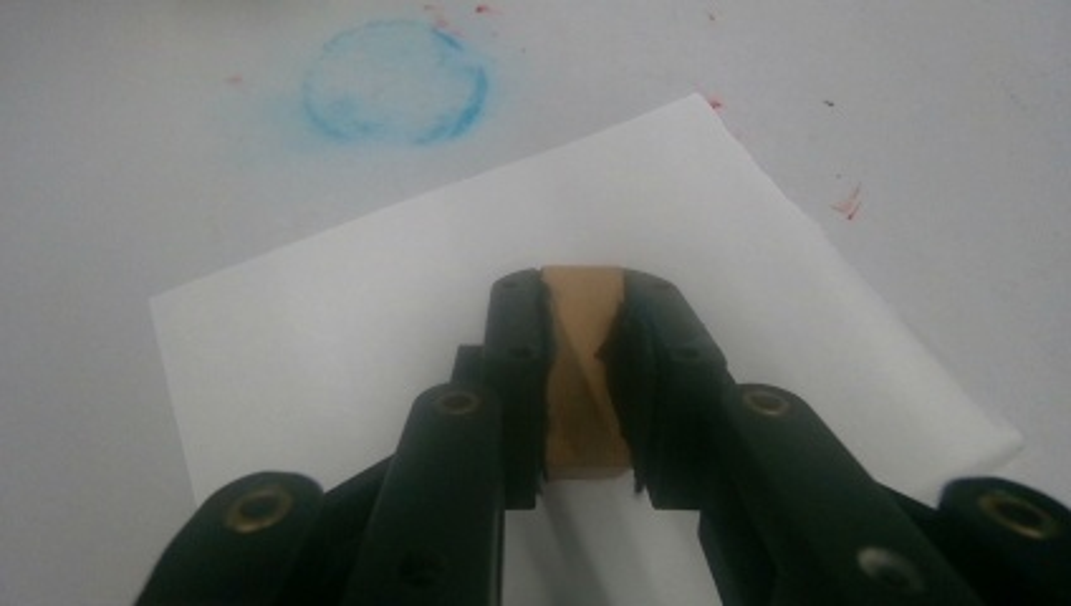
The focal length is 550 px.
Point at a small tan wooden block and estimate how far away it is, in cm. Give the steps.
Pixel: (584, 392)
Endpoints: (581, 265), (587, 477)
Apparent size = √((587 - 581)² + (477 - 265)²) = 212 px
Actual size ≈ 3.6 cm
Depth = focal length · actual size / apparent size = 550 · 3.6 / 212 = 9.3 cm
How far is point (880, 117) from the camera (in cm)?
14.7
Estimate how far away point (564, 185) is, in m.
0.13
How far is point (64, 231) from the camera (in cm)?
12.5
